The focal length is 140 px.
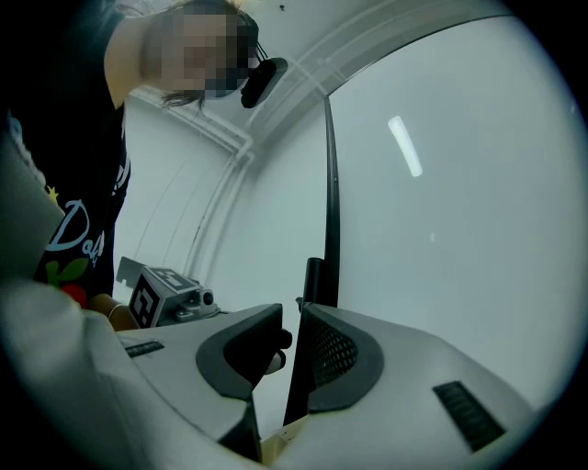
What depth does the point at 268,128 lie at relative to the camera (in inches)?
61.71

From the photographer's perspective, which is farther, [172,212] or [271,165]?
[271,165]

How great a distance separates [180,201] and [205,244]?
491 mm

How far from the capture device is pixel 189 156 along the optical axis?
1.203 m

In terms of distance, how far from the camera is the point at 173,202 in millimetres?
1052

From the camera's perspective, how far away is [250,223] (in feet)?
4.154

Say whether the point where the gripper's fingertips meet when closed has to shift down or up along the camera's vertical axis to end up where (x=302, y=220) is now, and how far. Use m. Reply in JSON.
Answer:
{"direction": "up", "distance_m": 0.117}

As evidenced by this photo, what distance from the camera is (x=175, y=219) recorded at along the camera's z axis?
1.043 meters

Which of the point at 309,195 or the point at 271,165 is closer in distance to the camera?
the point at 309,195

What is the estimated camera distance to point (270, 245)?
0.873m

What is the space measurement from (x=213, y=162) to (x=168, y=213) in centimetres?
77.2

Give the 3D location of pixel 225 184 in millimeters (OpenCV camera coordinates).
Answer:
(-773, -551, 1424)

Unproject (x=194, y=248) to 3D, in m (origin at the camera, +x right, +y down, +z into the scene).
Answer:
(-0.900, 0.141, 1.090)

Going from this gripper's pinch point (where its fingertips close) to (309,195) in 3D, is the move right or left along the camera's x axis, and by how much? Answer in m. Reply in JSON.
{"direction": "right", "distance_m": 0.092}

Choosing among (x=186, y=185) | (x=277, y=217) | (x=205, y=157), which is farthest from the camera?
(x=205, y=157)

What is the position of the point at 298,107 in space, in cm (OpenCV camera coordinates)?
(5.1, -157.4, 139.4)

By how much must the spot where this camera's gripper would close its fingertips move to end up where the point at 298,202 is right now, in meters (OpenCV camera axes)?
(0.032, -0.238, 0.723)

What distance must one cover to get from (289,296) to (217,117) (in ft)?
6.064

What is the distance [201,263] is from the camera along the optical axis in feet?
3.704

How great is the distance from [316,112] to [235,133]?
0.916 meters

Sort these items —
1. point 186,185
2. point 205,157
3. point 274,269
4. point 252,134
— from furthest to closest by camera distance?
point 252,134 → point 205,157 → point 186,185 → point 274,269

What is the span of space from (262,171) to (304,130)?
717 millimetres

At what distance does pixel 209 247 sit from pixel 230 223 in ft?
1.075

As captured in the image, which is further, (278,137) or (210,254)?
(278,137)

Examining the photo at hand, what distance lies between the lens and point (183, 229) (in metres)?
1.076

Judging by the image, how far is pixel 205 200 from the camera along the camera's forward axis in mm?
1254

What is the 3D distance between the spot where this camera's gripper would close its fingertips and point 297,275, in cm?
53.3
